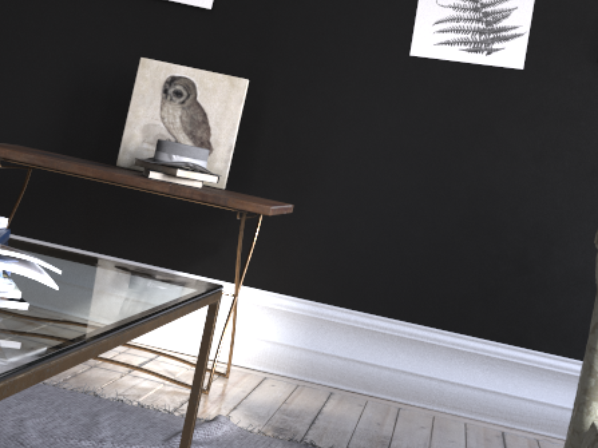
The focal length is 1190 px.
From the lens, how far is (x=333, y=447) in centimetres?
386

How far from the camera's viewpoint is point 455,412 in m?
4.83

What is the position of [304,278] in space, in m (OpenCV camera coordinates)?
(0.02, 0.23, 4.93)

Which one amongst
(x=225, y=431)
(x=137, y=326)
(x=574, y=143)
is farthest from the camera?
(x=574, y=143)

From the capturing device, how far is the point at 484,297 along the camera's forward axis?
190 inches

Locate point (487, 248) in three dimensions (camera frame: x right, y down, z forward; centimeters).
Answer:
(77, 10, 483)

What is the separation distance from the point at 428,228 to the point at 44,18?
6.03 ft

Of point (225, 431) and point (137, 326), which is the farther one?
point (225, 431)

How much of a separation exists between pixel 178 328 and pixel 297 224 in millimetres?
662

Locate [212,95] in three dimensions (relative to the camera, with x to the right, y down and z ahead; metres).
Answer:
(-0.34, -0.50, 4.66)

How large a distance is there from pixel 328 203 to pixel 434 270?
1.69 feet

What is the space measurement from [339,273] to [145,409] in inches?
52.3

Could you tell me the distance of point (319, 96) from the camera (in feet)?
16.1

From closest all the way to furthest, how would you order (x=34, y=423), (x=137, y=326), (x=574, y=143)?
1. (x=137, y=326)
2. (x=34, y=423)
3. (x=574, y=143)

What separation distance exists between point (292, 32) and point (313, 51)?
0.12m

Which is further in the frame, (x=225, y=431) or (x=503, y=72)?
(x=503, y=72)

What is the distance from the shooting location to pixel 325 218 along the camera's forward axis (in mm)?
4913

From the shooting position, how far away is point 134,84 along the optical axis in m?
4.70

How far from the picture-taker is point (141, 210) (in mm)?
5018

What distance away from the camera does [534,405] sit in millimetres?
4790

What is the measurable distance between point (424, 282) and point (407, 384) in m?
0.42

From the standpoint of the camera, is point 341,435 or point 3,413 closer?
point 3,413

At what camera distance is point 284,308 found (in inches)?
194
